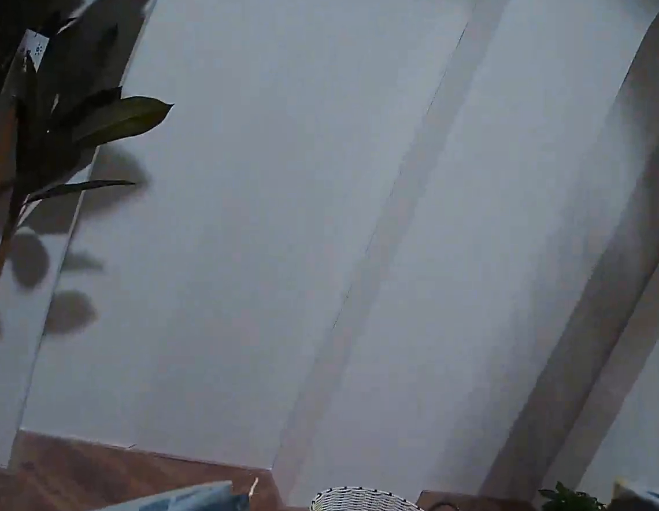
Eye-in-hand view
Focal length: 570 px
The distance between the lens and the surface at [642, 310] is 2.2 m.
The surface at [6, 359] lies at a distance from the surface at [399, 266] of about 1.0 m.
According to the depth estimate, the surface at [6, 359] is 1.4 m from the camera.
